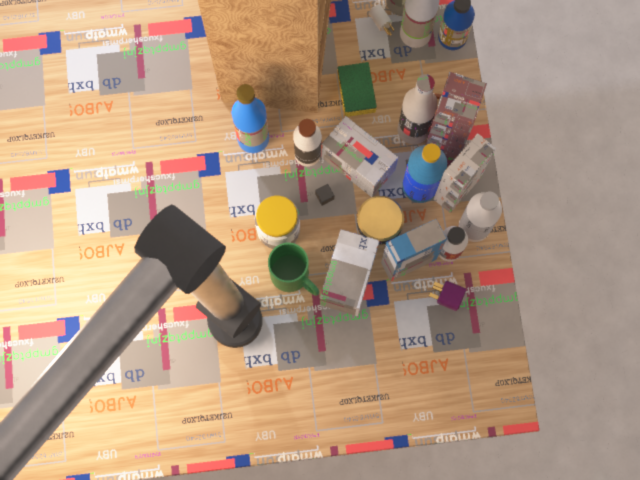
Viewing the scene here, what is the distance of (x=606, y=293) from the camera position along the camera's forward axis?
2.66 metres

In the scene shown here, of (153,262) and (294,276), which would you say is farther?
(294,276)

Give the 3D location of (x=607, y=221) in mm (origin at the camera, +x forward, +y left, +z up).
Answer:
(2701, -730, 47)

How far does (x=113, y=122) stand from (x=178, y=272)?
84.2 cm

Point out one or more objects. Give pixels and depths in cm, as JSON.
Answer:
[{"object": "charger", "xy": [381, 18], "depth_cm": 201.7}, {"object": "bottle", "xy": [307, 143], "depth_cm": 186.7}]

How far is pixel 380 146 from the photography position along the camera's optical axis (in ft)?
6.25

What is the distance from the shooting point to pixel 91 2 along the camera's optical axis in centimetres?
205.6

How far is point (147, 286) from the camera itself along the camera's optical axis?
1234 mm

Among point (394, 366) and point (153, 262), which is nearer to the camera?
point (153, 262)

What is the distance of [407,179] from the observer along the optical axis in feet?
6.20

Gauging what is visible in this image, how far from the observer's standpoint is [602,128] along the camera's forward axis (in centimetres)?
276.0

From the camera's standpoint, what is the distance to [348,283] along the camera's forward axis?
1.85 meters

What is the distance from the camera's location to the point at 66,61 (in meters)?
2.03

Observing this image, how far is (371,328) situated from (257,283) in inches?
8.71

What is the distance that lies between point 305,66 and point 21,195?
592mm

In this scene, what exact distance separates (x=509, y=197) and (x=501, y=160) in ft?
0.33

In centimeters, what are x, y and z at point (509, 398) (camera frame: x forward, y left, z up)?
(188.0, -33.5, -28.0)

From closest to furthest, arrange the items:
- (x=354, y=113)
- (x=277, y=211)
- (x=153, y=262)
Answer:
1. (x=153, y=262)
2. (x=277, y=211)
3. (x=354, y=113)
